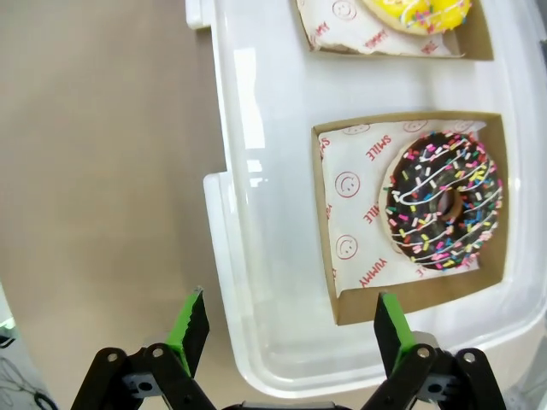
> Find the distance between the surface at 457,52 and the camera. (Unit: centimetres) A rough figure will do. Digits only.
18
> Give me the range from the camera to the surface at 251,315. (Unit: centimetres) A rough figure will do. Digits only.
21
> how far away is the surface at 457,52 from the surface at 427,135
(Unit: centimetres) A rough figure will do. Digits only.
8
